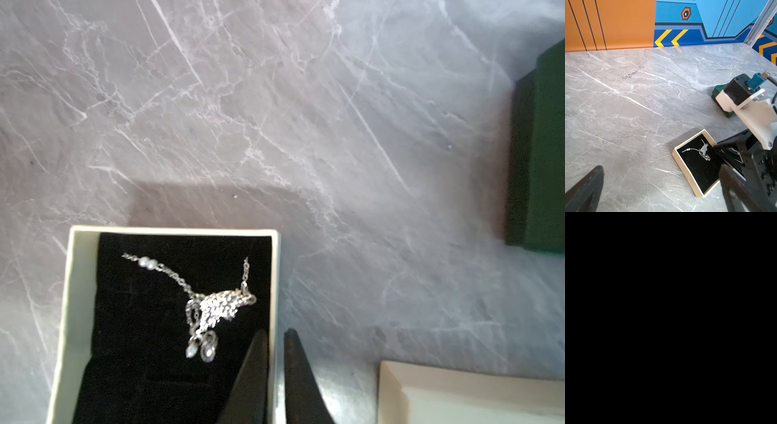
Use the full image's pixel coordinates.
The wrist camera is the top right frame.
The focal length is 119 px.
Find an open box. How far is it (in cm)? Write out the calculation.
Position in the image: (686, 174)
Edges: (683, 175), (718, 154)
Size in pixels = √((718 - 683)² + (175 - 154)²) = 41 px
Real size ≈ 8.1 cm
Distance from the camera = focal length × real size / size in pixels = 119 × 8.1 / 41 = 23.5 cm
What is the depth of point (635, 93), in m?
0.344
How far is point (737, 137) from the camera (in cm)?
20.1
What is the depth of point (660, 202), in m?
0.206
